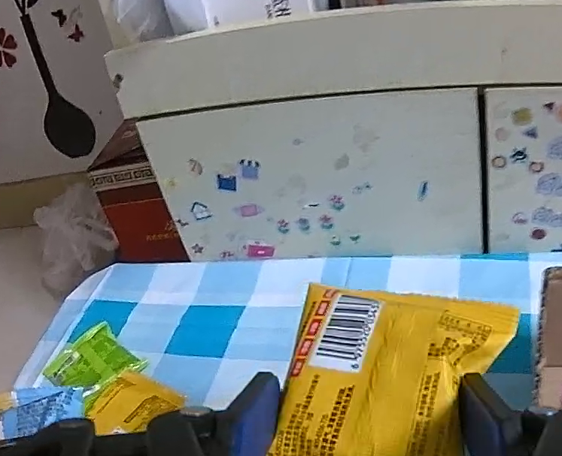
Distance from the large yellow packet near column 389, row 403 to the cream cabinet near column 449, row 125 (millimetres)?
287
The large yellow packet near column 389, row 403 and the cream cabinet near column 449, row 125: which one is nearer to the camera?
large yellow packet
Give me the depth of the surface at column 395, row 22. [millimetres]
336
please estimate depth for the surface at column 129, row 12
[millimetres]
392
